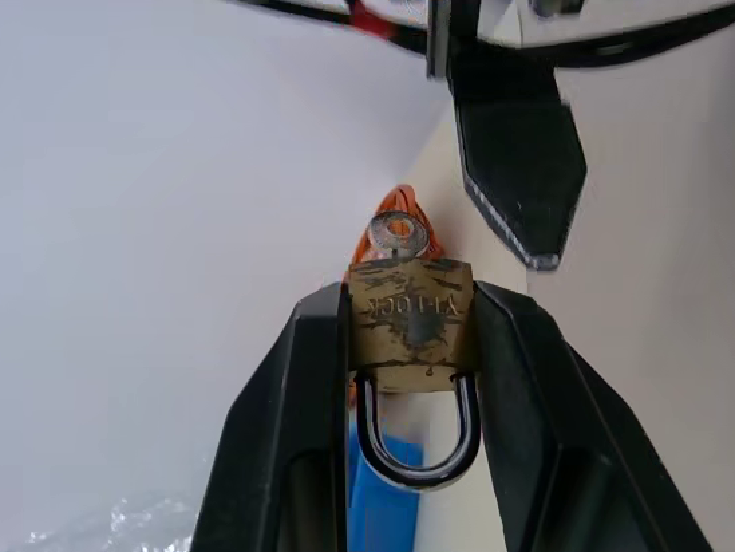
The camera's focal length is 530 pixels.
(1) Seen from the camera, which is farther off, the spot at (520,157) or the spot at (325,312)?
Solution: The spot at (520,157).
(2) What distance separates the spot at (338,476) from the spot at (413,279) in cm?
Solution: 4.3 centimeters.
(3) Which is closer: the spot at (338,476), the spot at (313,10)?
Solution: The spot at (338,476).
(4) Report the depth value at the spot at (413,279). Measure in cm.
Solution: 9.8 centimeters.
